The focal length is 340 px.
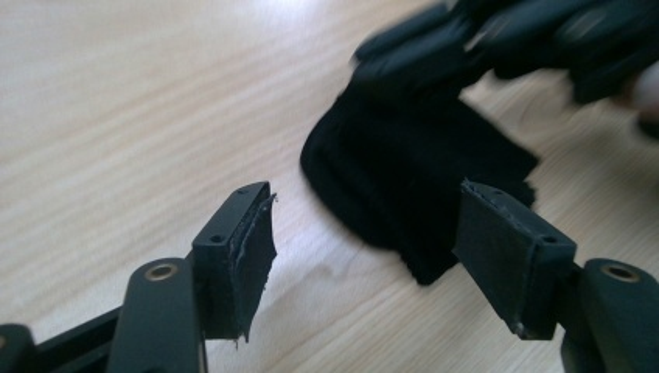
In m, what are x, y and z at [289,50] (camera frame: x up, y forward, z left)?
(0.080, 0.199, 0.024)

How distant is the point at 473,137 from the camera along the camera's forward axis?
0.511 feet

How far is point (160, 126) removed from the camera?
0.171 meters

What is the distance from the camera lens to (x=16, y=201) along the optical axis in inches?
5.92

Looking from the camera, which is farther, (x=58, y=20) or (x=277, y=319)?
(x=58, y=20)

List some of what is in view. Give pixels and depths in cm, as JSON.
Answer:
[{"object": "cloth", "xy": [404, 193], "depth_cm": 14.4}]

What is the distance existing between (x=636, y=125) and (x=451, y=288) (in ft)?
0.413

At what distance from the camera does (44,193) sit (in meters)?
0.153

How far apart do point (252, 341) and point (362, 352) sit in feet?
0.139

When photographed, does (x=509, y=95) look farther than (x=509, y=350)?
Yes

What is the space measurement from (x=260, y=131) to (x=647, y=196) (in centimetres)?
19.4

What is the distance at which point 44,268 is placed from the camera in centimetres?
13.8

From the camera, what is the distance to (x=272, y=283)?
0.455 ft

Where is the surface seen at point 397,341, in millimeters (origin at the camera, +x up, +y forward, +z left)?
(-60, 130, -26)

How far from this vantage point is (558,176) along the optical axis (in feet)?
0.550

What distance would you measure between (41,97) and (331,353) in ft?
0.640

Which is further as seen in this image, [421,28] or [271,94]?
[271,94]

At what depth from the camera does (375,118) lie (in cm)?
14.9
